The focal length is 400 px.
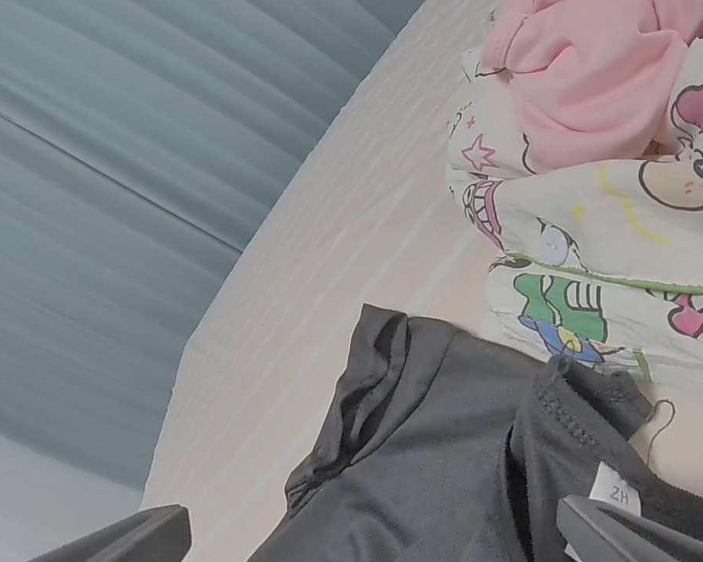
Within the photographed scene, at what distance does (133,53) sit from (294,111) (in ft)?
1.988

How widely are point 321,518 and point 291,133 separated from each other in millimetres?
1384

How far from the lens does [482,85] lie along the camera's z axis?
8.84 inches

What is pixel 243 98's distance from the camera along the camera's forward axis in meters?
1.337

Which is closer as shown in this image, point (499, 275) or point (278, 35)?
point (499, 275)

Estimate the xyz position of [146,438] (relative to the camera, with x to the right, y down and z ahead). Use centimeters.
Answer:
(-108.6, 81.1, 188.9)

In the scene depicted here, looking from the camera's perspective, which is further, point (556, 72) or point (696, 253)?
point (556, 72)

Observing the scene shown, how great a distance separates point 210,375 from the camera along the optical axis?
769 millimetres

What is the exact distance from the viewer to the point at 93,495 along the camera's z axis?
6.016ft

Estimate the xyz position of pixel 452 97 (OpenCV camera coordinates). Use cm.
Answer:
(11.3, -20.9, 43.0)

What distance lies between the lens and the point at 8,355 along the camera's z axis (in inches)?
60.84

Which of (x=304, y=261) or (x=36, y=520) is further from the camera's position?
(x=36, y=520)

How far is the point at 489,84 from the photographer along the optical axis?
21.5 centimetres

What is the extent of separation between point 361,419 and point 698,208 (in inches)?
8.45

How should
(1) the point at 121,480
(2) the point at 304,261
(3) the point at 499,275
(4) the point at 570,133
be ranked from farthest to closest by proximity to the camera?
1. (1) the point at 121,480
2. (2) the point at 304,261
3. (3) the point at 499,275
4. (4) the point at 570,133

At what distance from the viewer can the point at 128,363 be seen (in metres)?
1.697

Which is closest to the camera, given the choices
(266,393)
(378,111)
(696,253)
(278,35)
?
(696,253)

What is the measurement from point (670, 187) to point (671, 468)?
0.094m

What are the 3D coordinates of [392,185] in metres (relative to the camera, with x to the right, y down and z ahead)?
(0.046, -0.108, 0.450)

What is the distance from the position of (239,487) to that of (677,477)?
0.393 metres

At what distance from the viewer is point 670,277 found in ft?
0.352

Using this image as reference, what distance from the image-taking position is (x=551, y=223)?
149 mm

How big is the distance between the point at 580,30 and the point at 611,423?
0.158 meters
